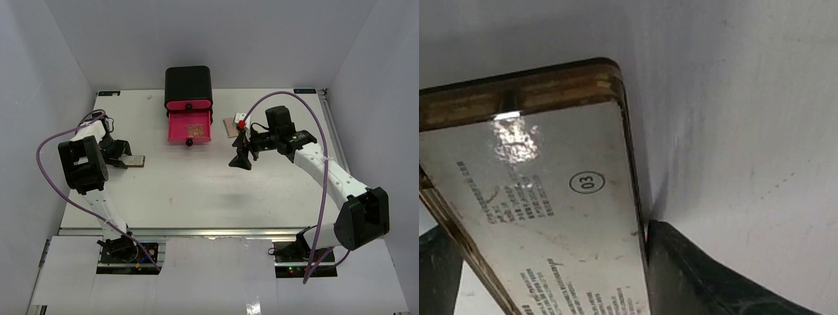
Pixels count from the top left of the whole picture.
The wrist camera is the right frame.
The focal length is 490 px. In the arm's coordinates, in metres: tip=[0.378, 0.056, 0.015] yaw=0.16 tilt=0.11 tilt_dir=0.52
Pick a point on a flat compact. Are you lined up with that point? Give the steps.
Flat compact: at (541, 208)
Going straight down, the gripper lands at: (552, 230)
Gap right in the image ≈ -0.003 m
Gap up in the image ≈ 0.027 m
Image right, in the arm's axes = (cos(yaw), sin(yaw)) = (cos(0.16), sin(0.16)) = (0.987, 0.159)
Image up, in the arm's axes = (-sin(yaw), cos(yaw)) = (-0.159, 0.987)
Move = gap right · image right + gap up · image up = -0.003 · (0.987, 0.159) + 0.027 · (-0.159, 0.987) = (-0.007, 0.026) m
Target = tip + move = (0.378, 0.056) + (-0.007, 0.026) = (0.371, 0.082) m
Distance to move = √((-0.007)² + 0.026²) = 0.027 m
Lined up (within 0.02 m)? 0.027 ≥ 0.02, so no
